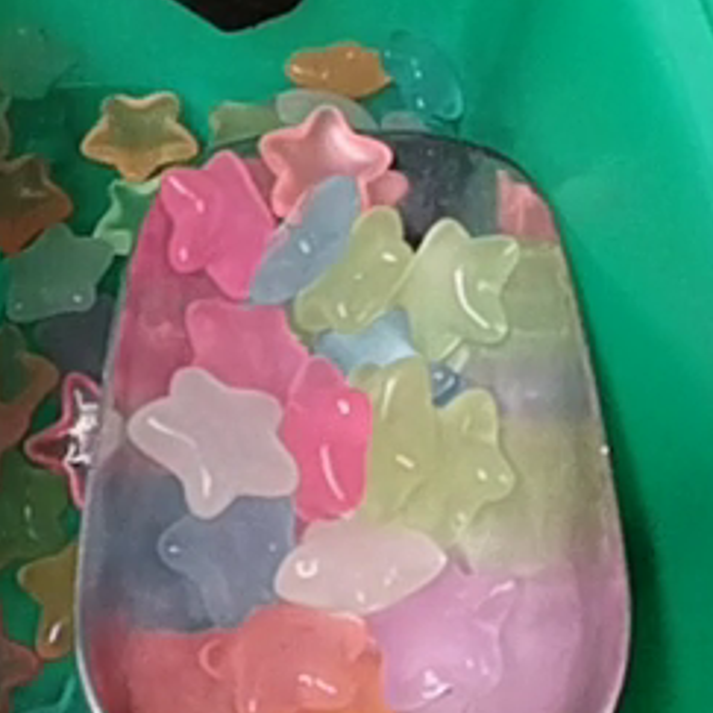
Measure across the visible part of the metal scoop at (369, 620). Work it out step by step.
True size ≈ 5.8 cm
Endpoints: (80, 620), (626, 620)
Size in pixels = 626 - 80 = 546 px
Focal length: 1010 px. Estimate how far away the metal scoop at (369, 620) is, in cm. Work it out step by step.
Distance = focal length * true size / size in pixels = 1010 * 5.8 / 546 = 10.7 cm
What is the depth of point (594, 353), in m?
0.127
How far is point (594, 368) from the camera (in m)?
0.126
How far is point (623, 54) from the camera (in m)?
0.118
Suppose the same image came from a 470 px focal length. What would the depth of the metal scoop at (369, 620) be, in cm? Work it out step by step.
Distance = focal length * true size / size in pixels = 470 * 5.8 / 546 = 5.0 cm
